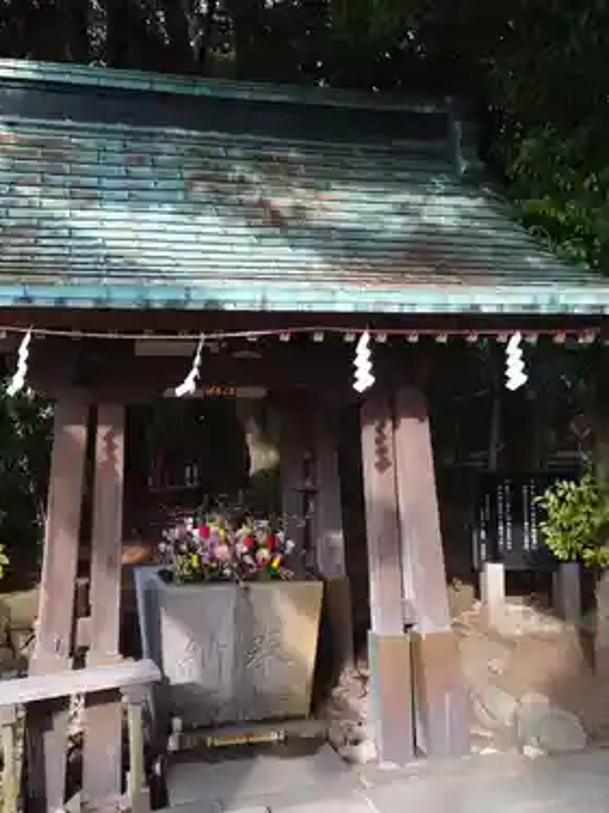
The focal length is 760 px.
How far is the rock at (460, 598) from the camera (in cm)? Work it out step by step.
Edges: (454, 578), (454, 618)
Physical size: about 38.4 cm
Size in pixels = 618 - 578 = 40 px
Distance from the camera = focal length * physical size / size in pixels = 760 * 38.4 / 40 = 729.6 cm
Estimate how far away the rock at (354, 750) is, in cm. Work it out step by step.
Edges: (337, 754), (374, 743)
Physical size: about 22.6 cm
Size in pixels = sqrt((374 - 337)^2 + (754 - 743)^2) = 39 px
Distance from the camera = focal length * physical size / size in pixels = 760 * 22.6 / 39 = 440.4 cm
